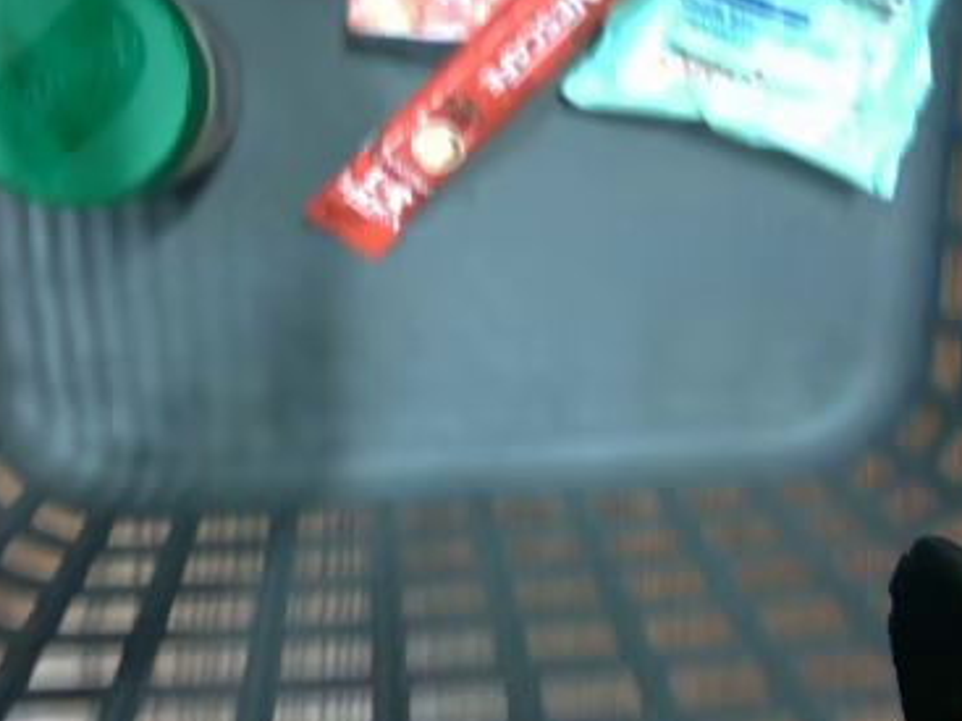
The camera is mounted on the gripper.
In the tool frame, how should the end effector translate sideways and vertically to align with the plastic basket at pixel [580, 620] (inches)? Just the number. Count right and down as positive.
[1.6, 5.2]
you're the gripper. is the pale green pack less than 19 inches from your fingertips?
yes
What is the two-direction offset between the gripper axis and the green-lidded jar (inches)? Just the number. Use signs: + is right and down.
[-3.8, -1.0]
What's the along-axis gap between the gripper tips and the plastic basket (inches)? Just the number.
4.7
